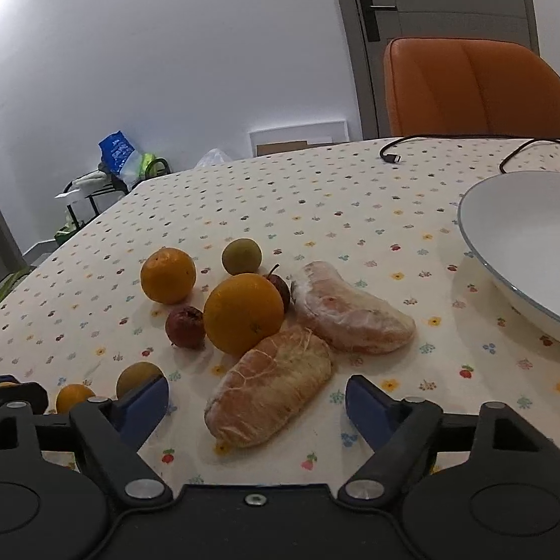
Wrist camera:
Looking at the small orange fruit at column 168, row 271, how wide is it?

Approximately 1.5 inches

